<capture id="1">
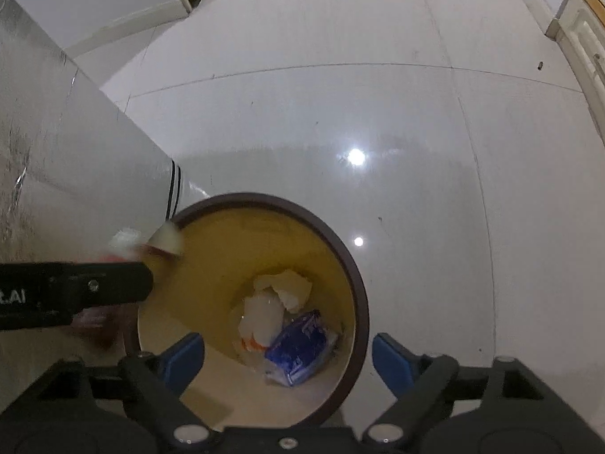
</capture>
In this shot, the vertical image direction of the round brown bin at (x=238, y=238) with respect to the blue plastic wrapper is up.
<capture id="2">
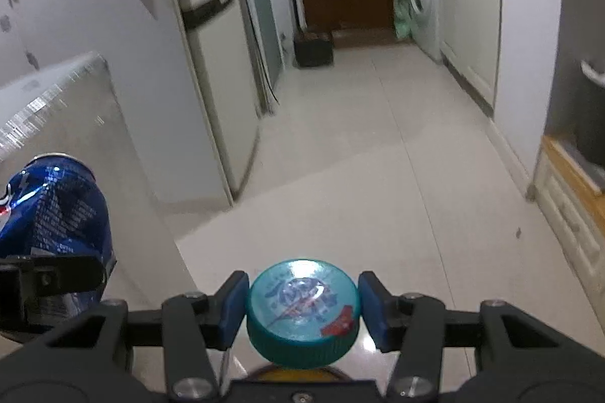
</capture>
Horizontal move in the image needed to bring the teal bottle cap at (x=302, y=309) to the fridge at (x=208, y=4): left.
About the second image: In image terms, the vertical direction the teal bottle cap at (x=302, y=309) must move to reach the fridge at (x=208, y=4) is up.
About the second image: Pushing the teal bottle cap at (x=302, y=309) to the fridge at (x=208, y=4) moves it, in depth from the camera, farther
